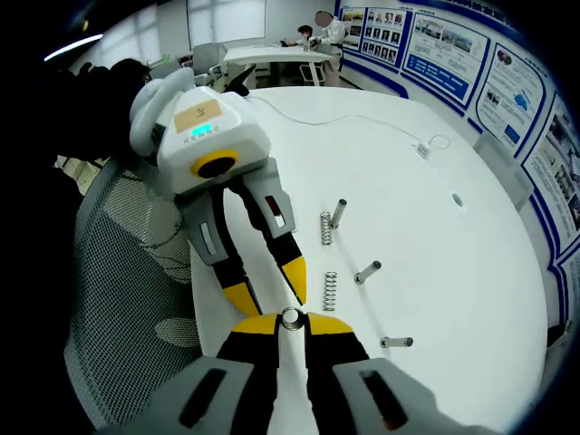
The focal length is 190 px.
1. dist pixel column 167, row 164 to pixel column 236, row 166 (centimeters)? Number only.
4.8
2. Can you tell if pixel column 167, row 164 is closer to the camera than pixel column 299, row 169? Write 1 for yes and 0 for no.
1
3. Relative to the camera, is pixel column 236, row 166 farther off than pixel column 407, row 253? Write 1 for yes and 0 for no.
0
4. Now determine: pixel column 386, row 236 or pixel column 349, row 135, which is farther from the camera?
pixel column 349, row 135
